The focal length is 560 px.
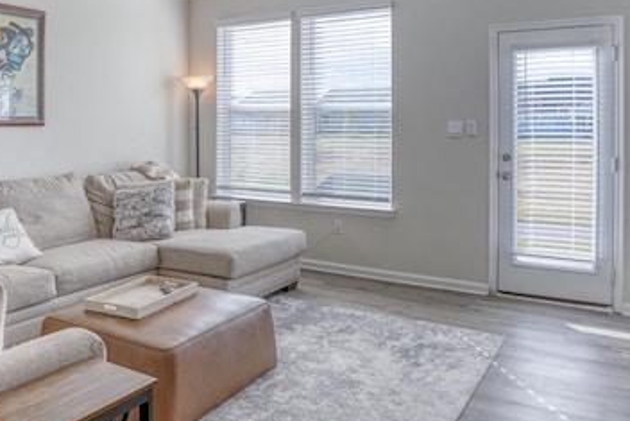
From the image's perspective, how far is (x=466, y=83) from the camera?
14.1ft

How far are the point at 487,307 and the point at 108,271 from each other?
264cm

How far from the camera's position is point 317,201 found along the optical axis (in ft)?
16.6

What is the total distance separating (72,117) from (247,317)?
260 centimetres

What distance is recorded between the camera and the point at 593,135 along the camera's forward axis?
3970mm

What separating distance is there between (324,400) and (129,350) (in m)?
0.95

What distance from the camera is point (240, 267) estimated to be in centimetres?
376

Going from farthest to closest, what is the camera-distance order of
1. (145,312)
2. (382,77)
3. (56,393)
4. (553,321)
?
(382,77) > (553,321) > (145,312) > (56,393)

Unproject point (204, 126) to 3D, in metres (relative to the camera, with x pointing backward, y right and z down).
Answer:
(-5.54, -1.12, -0.86)

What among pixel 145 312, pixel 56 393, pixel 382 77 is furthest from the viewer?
pixel 382 77

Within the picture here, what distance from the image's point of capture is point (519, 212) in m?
4.29

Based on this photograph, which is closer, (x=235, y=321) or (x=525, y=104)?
(x=235, y=321)

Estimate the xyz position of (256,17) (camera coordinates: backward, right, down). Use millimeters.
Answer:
(-5028, -547, -1814)

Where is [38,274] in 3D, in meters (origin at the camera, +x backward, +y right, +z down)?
(-3.15, -1.57, 0.36)

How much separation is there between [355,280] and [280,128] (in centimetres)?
153

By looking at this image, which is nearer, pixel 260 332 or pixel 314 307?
pixel 260 332

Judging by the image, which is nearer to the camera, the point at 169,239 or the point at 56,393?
the point at 56,393

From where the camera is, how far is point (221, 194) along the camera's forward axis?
5.53 m

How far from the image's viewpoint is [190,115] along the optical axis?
5543mm

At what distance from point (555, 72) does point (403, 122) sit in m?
1.18

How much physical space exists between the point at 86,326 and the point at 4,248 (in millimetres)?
1248

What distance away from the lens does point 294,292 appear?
4.44 meters

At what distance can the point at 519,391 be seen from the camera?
292 cm
